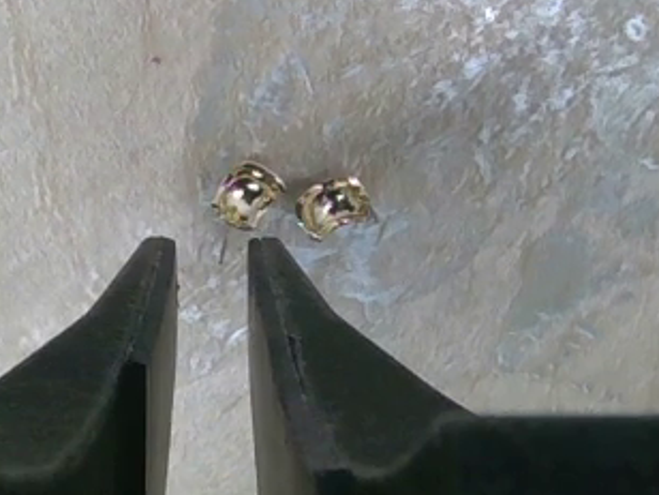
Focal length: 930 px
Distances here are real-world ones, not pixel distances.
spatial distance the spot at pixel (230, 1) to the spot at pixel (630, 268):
9 centimeters.
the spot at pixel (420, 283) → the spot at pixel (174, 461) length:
6 centimeters.
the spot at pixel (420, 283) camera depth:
17 centimeters.
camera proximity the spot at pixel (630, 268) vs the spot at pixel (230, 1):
The spot at pixel (230, 1).
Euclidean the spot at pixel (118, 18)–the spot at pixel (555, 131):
8 centimeters.
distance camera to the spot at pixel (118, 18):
15 centimeters.
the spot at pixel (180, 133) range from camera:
16 centimeters.
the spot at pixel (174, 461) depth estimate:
19 centimeters.
